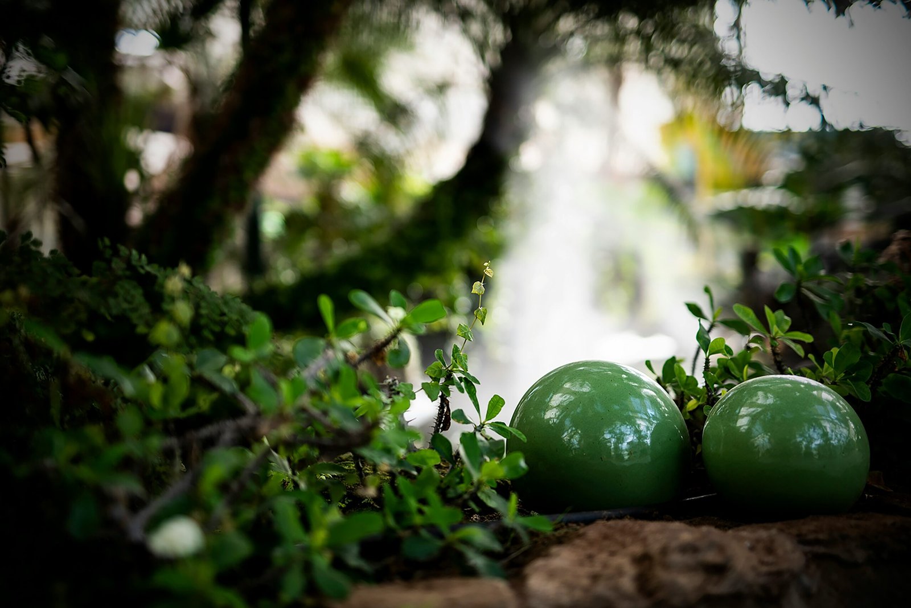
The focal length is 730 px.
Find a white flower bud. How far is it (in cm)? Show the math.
Location: (176, 538)
Opposite edges: (147, 544), (201, 530)
Size in the image = sqrt((201 - 147)^2 + (544 - 530)^2) = 56 px
Physical size ≈ 4.3 cm
Depth = focal length * physical size / size in the image = 730 * 4.3 / 56 = 56.1 cm
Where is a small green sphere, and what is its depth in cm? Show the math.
Location: (599, 440)
Opposite edges: (510, 438), (689, 445)
Size in the image = sqrt((689 - 510)^2 + (445 - 438)^2) = 179 px
Physical size ≈ 23.0 cm
Depth = focal length * physical size / size in the image = 730 * 23.0 / 179 = 93.8 cm
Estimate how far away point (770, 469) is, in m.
0.88
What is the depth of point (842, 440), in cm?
88.6
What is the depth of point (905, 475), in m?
1.12
